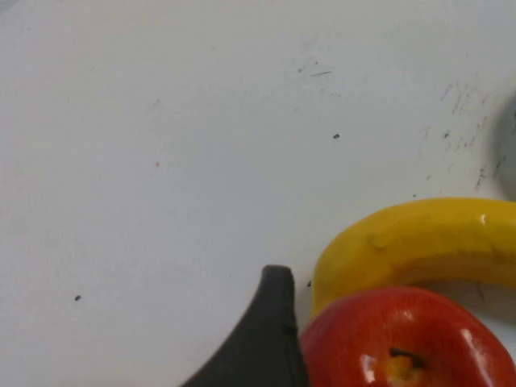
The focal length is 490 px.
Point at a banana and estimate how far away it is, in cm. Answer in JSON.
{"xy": [447, 238], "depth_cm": 21.1}
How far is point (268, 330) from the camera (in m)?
0.081
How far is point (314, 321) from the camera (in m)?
0.171
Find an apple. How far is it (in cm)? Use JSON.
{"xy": [397, 336], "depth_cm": 14.9}
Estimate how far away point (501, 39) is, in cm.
32.2
